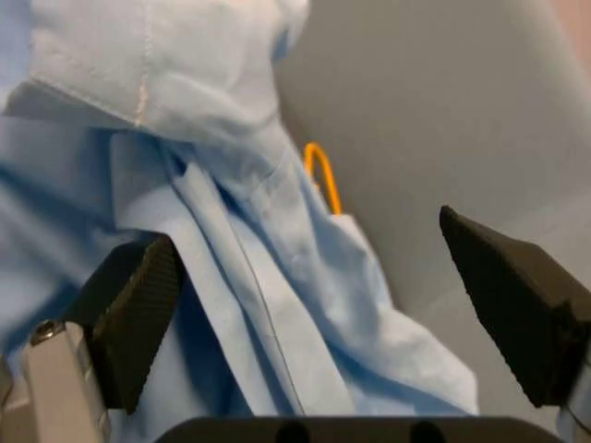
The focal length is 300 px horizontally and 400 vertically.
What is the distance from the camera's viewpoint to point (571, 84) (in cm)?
39.1

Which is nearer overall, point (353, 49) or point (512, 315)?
point (512, 315)

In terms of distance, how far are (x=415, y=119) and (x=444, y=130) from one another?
1.78 inches

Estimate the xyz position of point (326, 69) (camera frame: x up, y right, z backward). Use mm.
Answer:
(191, 56, -496)

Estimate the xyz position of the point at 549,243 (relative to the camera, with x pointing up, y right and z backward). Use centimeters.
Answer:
(-2.2, 38.3, -44.1)

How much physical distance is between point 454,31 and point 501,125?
121 mm

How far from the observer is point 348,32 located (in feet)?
1.53

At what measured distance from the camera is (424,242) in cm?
51.6

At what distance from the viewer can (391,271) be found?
55.3 centimetres

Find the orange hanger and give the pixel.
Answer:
[321, 174]

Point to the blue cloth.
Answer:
[232,278]

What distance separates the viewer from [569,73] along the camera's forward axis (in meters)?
0.39

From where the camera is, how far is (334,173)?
542 mm

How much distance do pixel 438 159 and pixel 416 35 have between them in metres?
0.14

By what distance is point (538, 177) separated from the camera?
0.42 meters

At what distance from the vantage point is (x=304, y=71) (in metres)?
0.51

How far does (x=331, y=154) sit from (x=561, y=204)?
0.34 metres

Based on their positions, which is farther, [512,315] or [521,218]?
[521,218]
